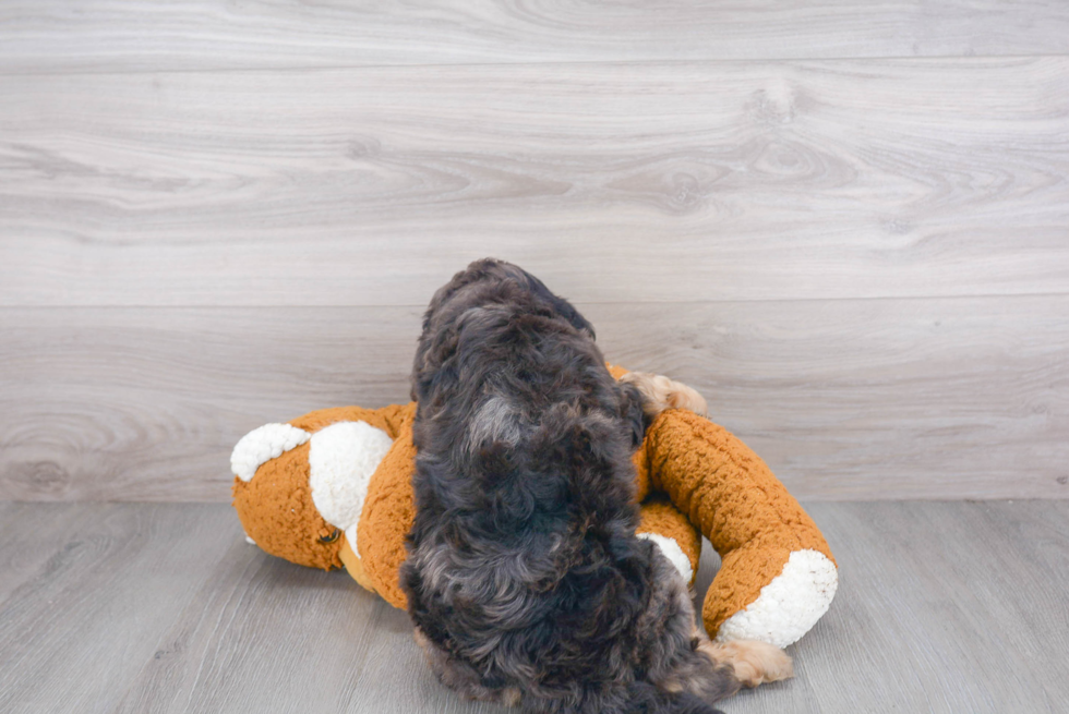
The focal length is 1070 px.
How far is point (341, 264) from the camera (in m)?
0.973
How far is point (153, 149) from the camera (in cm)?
96.2
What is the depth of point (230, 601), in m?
0.880
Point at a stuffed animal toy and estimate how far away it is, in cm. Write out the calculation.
Location: (676, 494)
Endpoints: (236, 472), (829, 551)
Span in the image = sqrt((829 - 236)**2 + (551 - 472)**2) = 598 px
Actual span ~ 46.0 cm
Depth = focal length * actual span / span in the image = 1070 * 46.0 / 598 = 82.3 cm
